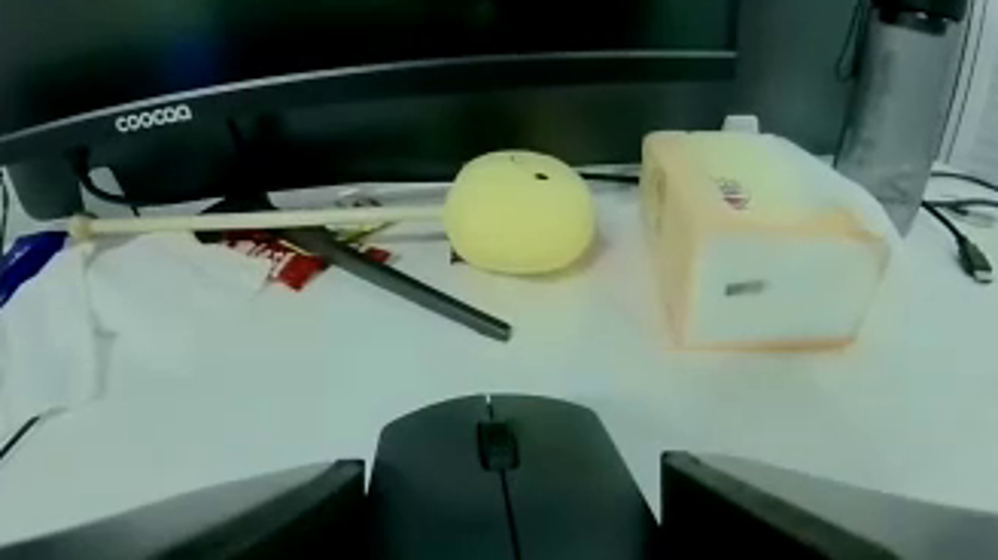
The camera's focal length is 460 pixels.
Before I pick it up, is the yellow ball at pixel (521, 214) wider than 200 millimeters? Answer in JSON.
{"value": false}
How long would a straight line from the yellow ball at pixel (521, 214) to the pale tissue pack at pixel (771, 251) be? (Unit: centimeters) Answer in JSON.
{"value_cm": 11.9}
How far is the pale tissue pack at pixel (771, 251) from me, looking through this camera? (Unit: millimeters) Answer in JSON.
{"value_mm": 177}
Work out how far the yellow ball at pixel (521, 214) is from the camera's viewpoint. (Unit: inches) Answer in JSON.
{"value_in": 9.2}
